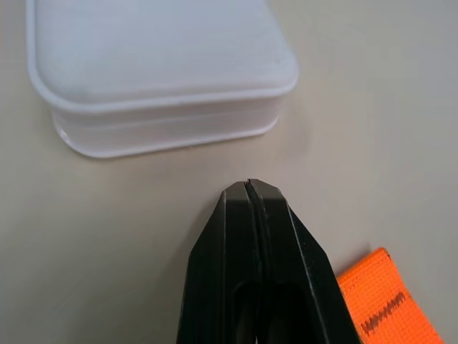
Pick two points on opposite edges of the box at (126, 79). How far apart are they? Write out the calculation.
Actual span ≈ 8.1 cm
Edges: (31, 79), (297, 79)
Apparent span = 297 - 31 = 266 px
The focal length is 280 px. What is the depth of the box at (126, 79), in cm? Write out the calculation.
Depth = focal length * actual span / apparent span = 280 * 8.1 / 266 = 8.5 cm
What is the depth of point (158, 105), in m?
0.080
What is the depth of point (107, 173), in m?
0.097
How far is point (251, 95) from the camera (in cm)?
8.8
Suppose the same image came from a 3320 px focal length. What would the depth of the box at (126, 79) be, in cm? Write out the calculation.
Depth = focal length * actual span / apparent span = 3320 * 8.1 / 266 = 101.1 cm
